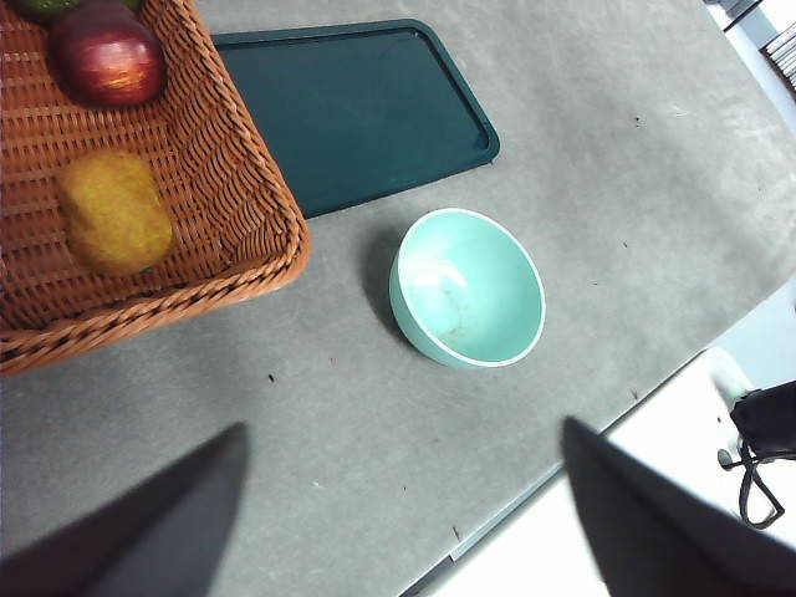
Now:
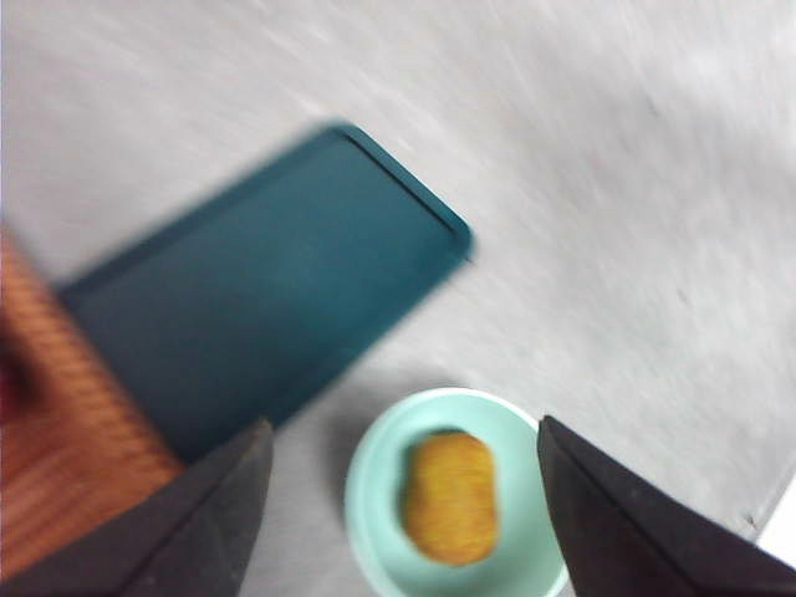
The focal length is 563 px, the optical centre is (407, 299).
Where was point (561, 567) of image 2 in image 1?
[524, 348]
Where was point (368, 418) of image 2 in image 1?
[398, 231]
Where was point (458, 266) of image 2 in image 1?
[483, 160]
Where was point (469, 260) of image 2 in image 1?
[490, 161]
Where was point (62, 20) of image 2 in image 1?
out of view
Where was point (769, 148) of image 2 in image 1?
[705, 180]
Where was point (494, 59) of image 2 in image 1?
[538, 36]
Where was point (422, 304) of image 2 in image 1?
[452, 174]
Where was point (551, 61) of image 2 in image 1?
[577, 57]
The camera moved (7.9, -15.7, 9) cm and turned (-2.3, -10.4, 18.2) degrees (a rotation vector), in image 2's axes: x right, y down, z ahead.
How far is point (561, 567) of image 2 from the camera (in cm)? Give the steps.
Match in image 1: (524, 348)
Lens distortion: small
Corrected for the turn = (524, 348) rotated by (2.3, 10.4, -18.2) degrees = (641, 270)
Disparity in y = 270 - 567 = -297 px
Pixels from centre = 270 - 299 = -29 px
Depth = (focal length × move down - pixels from centre × move ahead) / disparity = (563 × (-15.7) - (-29) × 9) / (-297) = (-8839.1 - (-261)) / (-297) = -8578.1 / (-297) = 28.9 cm
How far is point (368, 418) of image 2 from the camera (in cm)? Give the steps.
Match in image 1: (398, 231)
Lens distortion: small
Corrected for the turn = (398, 231) rotated by (2.3, 10.4, -18.2) degrees = (475, 197)
Disparity in y = 197 - 418 = -221 px
Pixels from centre = 197 - 299 = -102 px
Depth = (focal length × move down - pixels from centre × move ahead) / disparity = (563 × (-15.7) - (-102) × 9) / (-221) = (-8839.1 - (-918)) / (-221) = -7921.1 / (-221) = 35.8 cm
